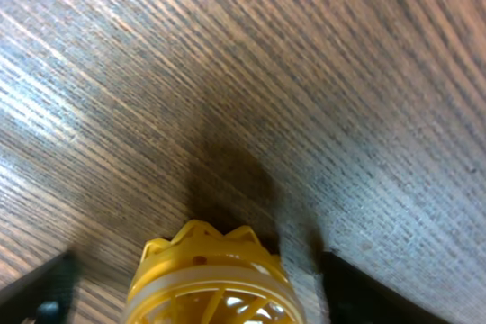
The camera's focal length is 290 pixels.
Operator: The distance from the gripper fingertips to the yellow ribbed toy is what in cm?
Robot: 2.7cm
